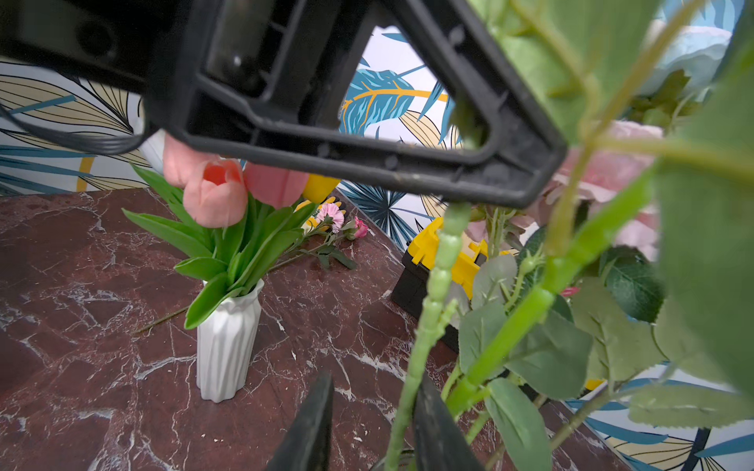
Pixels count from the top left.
how should the end effector move to reach the near-upright stem seen at x=442, y=253, relative to itself
[centimetres] A rough figure will do.
=> 2 right, 5 up, 0 back
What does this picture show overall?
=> A wrist-camera view of a black gripper among artificial-looking flowers and stems, with pink tulips in a white vase on a dark reddish marbled surface.
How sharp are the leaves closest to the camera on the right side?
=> Blurry and out of focus
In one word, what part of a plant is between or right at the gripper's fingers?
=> Stem
